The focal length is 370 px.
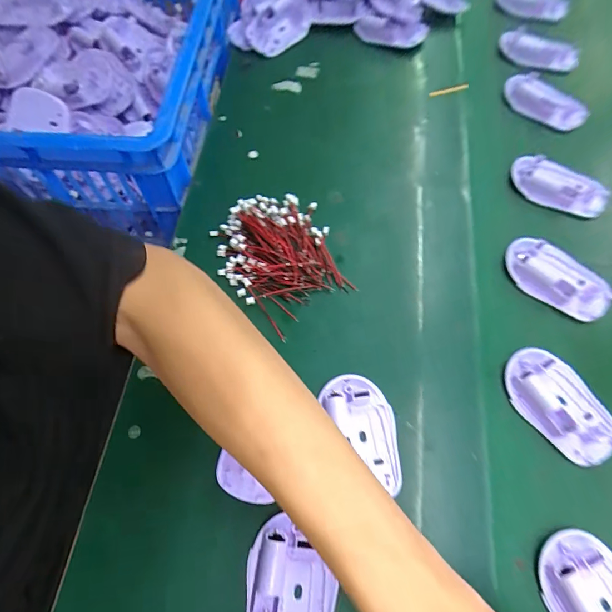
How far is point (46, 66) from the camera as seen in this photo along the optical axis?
442mm

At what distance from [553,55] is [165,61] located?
0.470 metres

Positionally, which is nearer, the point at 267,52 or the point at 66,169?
the point at 66,169

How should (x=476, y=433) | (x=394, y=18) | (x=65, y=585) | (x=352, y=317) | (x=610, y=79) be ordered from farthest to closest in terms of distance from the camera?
(x=610, y=79), (x=394, y=18), (x=352, y=317), (x=476, y=433), (x=65, y=585)

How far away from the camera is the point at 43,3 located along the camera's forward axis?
0.467 m

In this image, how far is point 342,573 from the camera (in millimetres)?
157

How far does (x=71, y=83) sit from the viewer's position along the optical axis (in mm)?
433

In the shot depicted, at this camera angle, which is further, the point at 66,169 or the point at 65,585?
the point at 66,169

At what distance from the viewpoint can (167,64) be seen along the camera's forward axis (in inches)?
18.44

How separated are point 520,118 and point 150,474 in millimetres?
538

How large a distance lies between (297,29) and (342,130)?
0.562ft

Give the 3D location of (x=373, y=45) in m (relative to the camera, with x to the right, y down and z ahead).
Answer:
(0.084, -0.325, 0.507)

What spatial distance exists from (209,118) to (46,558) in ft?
1.667

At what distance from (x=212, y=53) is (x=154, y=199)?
10.14 inches

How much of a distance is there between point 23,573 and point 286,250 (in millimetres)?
373

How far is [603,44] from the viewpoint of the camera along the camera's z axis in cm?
144.3

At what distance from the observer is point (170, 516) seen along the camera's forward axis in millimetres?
269

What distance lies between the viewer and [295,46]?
1.745ft

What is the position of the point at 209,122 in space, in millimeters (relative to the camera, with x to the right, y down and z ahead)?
(-123, -230, 491)

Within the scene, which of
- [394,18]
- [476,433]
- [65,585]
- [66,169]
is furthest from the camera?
[394,18]

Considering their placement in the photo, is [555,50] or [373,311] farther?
[555,50]

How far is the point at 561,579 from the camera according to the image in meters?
0.244

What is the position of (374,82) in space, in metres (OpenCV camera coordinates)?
(0.084, -0.272, 0.491)
